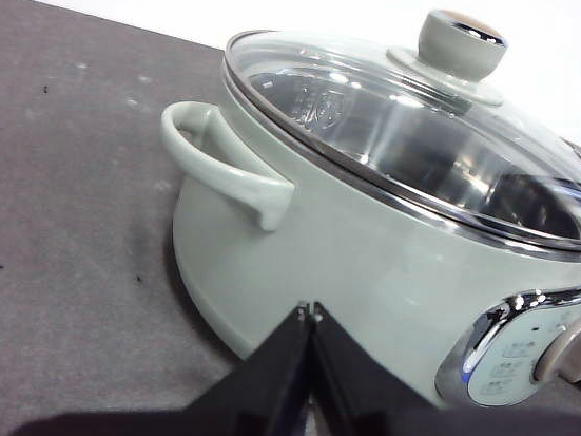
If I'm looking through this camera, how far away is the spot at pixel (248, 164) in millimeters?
201
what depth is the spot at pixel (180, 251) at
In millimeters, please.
271
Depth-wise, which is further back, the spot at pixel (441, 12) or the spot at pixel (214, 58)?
spot at pixel (214, 58)
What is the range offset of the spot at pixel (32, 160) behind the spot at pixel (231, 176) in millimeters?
168
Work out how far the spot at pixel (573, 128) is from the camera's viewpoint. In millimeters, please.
1010
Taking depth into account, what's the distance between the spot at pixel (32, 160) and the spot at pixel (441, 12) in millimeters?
295
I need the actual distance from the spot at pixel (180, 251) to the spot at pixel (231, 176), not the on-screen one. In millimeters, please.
97
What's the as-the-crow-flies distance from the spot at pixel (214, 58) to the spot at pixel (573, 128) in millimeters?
781
